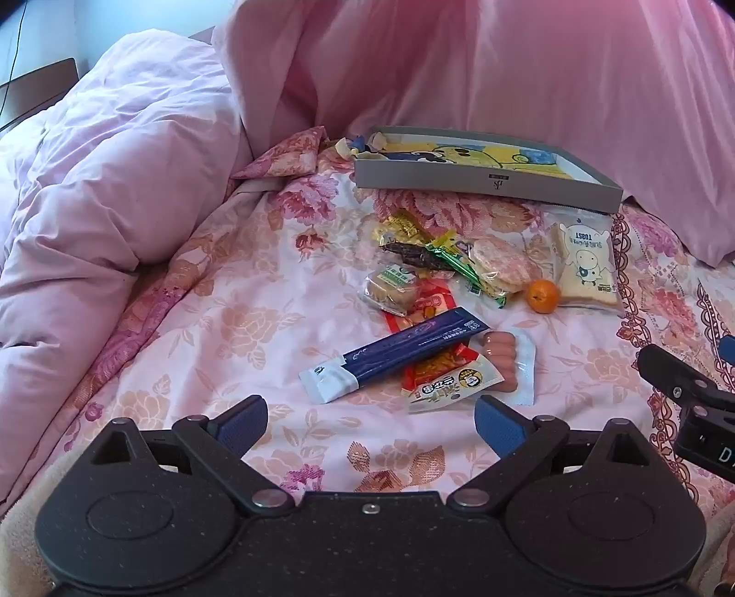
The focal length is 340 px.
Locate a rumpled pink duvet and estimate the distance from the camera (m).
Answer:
(106, 184), 0.257 m

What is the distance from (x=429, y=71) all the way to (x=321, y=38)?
0.22 m

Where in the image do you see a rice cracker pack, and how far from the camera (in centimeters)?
(501, 264), 33.6 centimeters

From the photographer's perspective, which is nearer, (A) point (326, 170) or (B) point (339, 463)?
(B) point (339, 463)

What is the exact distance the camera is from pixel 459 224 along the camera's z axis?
403 millimetres

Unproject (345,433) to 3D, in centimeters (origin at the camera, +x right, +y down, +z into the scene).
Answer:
(-1.8, 8.2, 22.9)

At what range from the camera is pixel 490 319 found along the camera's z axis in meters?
0.33

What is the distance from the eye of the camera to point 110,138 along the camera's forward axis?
11.59 inches

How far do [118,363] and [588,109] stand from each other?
2.647 ft

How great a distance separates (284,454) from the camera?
0.23 metres

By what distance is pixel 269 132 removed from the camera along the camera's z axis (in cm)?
43.1

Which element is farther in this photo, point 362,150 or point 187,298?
point 362,150

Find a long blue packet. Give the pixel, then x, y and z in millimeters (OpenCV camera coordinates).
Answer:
(395, 354), at (20, 31, 280)

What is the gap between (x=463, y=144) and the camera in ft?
1.76

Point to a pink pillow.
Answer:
[689, 195]

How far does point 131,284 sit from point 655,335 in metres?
0.62

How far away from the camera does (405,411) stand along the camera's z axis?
247 millimetres

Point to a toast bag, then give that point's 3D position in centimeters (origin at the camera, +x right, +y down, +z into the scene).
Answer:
(586,267), at (24.8, -5.6, 33.7)

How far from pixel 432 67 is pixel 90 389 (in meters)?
0.71

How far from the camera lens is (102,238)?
0.860ft

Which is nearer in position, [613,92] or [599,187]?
[599,187]

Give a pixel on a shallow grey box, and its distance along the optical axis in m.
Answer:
(487, 182), 0.352 m

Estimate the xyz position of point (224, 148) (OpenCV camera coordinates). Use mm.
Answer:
(-197, -225, 392)
